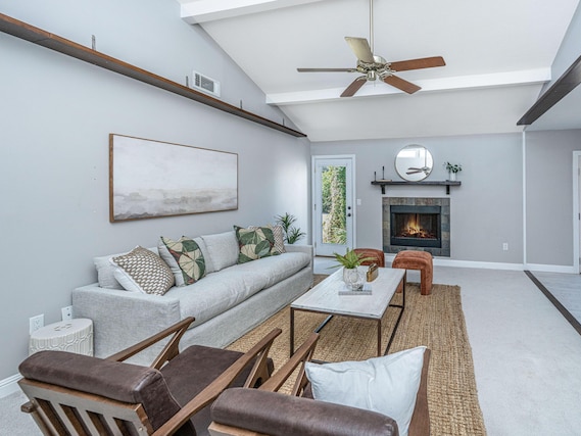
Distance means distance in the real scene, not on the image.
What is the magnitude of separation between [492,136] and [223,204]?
4736 mm

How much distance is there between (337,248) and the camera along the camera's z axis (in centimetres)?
766

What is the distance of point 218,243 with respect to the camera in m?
4.21

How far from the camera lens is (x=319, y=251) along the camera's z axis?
25.5ft

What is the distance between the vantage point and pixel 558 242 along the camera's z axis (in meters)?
6.03

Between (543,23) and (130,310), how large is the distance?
15.5 ft

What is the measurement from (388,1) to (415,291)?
3.41 meters

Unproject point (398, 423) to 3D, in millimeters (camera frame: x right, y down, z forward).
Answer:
(339, 642, 1186)

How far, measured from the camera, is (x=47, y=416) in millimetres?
1333

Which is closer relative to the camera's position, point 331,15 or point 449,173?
point 331,15

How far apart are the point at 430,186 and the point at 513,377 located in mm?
4603

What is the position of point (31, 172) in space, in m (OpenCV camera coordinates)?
(-1.80, -0.32, 2.66)

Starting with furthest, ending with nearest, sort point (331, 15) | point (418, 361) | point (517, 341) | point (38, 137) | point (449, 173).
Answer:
1. point (449, 173)
2. point (331, 15)
3. point (517, 341)
4. point (38, 137)
5. point (418, 361)

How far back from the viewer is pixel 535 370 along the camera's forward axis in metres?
2.75

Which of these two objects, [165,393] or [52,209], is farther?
[52,209]

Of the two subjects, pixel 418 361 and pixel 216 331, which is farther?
pixel 216 331

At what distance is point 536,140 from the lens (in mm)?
6110

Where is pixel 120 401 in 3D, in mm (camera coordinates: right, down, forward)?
(-507, 550, 1143)

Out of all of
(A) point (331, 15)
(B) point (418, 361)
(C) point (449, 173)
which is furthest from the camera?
(C) point (449, 173)

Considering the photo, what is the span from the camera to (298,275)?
15.6ft

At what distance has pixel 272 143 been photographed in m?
6.08

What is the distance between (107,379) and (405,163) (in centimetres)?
657

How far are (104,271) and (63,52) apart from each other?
1661 millimetres
